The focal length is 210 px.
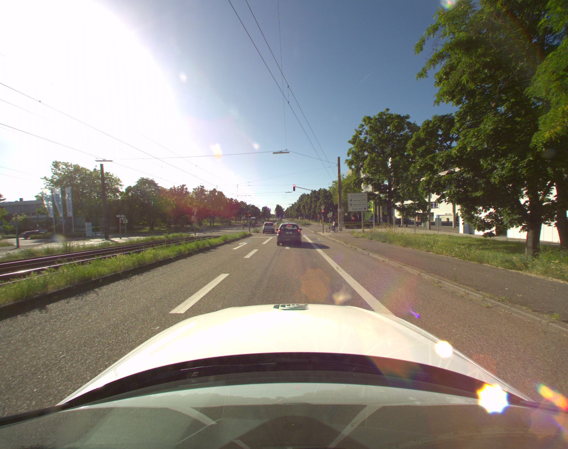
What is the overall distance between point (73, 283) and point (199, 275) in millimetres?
2694

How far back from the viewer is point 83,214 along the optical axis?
50.7 meters

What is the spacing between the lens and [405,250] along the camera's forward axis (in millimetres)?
10305

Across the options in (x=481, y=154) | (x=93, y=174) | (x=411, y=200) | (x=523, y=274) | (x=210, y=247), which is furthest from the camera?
(x=93, y=174)

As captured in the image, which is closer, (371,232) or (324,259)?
(324,259)

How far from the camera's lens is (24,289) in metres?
4.19

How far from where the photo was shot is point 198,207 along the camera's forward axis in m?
58.8

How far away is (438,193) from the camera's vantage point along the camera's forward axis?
9.86 meters

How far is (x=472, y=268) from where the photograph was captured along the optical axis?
639 cm

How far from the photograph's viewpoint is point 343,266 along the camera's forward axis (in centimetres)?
736

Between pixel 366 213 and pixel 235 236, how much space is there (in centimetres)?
5095

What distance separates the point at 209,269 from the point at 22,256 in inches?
435

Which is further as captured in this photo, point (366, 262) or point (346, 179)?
point (346, 179)

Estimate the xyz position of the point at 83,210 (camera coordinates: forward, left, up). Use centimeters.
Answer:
(4877, 4688, 292)

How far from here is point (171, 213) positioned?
51006 mm

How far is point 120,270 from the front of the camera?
6.27 m

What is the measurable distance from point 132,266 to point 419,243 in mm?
12593

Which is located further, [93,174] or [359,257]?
[93,174]

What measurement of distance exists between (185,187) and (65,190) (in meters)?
24.7

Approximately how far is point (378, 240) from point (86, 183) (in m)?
64.4

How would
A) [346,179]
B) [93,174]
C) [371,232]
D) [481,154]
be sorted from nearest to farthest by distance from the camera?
[481,154]
[371,232]
[93,174]
[346,179]

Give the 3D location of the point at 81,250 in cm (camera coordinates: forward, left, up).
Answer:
(1290, 1252, -166)

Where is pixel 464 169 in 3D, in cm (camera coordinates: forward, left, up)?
(797, -661, 199)
